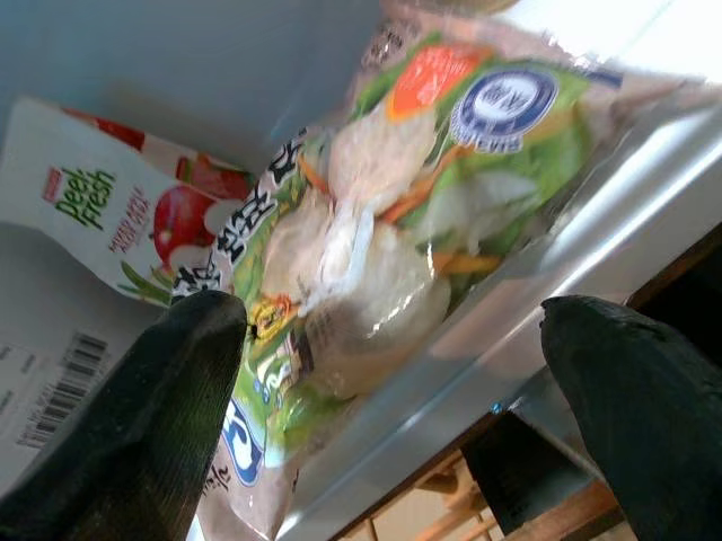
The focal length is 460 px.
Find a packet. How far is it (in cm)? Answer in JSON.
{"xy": [137, 203], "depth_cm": 22.5}
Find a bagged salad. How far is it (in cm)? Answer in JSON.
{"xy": [472, 124], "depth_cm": 10.8}
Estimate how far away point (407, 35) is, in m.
0.15
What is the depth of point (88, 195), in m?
0.23
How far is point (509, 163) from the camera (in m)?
0.10
